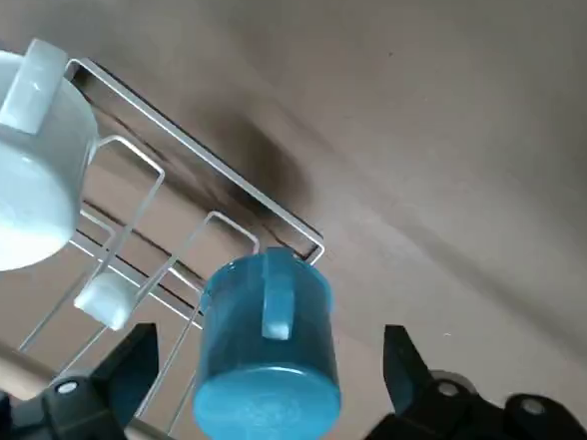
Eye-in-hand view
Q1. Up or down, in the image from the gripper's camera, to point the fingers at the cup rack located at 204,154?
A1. Per the wrist feed, pointing the jaws at the cup rack located at 204,154 needs a move up.

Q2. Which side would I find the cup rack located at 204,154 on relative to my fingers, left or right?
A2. To center on the cup rack located at 204,154, the arm must translate left.

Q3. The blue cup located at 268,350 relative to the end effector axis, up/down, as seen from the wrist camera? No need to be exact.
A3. The vertical component of the blue cup located at 268,350's offset from the gripper axis, in the wrist image, is 1 centimeter down.

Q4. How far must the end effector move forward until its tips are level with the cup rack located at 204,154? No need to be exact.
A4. The approach-axis offset between the TCP and the cup rack located at 204,154 is 15 centimeters.

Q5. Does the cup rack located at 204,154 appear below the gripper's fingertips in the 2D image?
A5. No.

